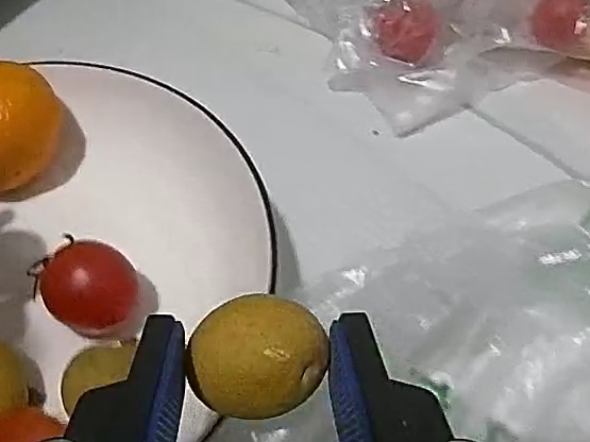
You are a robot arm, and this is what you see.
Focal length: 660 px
Estimate the red tomato at (89,288)'s real width, not how big it looks in the image.
A: 15 centimetres
B: 5 centimetres
C: 8 centimetres
D: 3 centimetres
=> D: 3 centimetres
Pick the nearer of the red tomato at (89,288) and the white plate at (148,177).
A: the white plate
B: the red tomato
=> B: the red tomato
Straight-line distance, the white plate at (148,177) to the red tomato at (89,288)?
A: 6 centimetres
B: 12 centimetres
=> A: 6 centimetres
